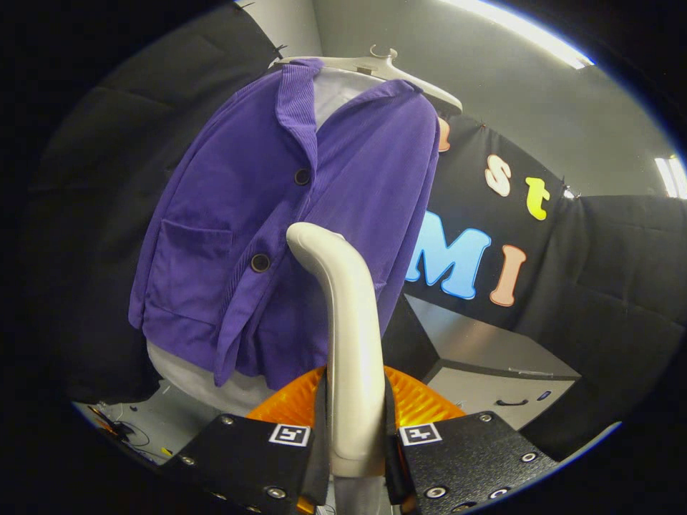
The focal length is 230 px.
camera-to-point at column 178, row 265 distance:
9.8 inches.
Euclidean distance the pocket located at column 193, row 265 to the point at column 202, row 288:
1.4 inches.
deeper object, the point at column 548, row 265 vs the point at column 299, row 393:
The point at column 548, row 265.
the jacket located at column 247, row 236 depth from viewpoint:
10.1 inches.
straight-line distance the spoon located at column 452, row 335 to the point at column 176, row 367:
Not in the image.
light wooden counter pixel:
Light wooden counter not visible.
